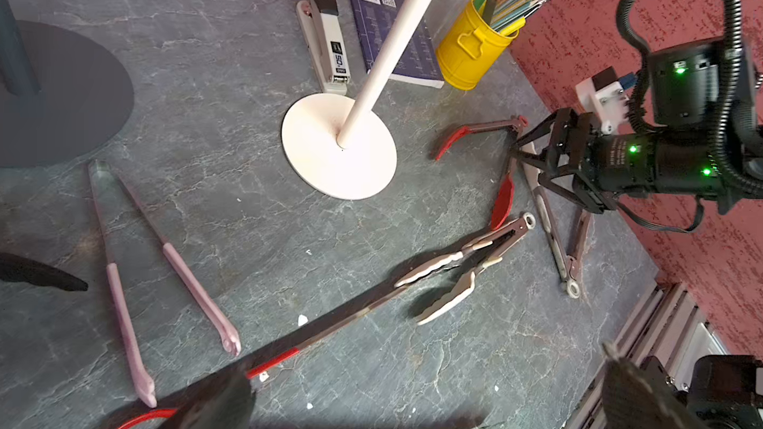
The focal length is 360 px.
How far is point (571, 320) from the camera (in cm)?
49.4
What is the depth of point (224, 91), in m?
0.39
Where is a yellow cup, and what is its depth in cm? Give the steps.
Position in the image: (472, 46)
Endpoints: (451, 29), (494, 62)
Apparent size = √((494 − 451)² + (62 − 29)²) = 54 px
True size ≈ 8.3 cm
Distance = focal length × true size ÷ apparent size = 360 × 8.3 ÷ 54 = 55.3 cm
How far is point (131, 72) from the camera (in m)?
0.35
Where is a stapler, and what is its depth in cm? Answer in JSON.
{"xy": [319, 10], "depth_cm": 45.5}
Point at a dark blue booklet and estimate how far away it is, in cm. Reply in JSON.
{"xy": [376, 4], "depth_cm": 59.5}
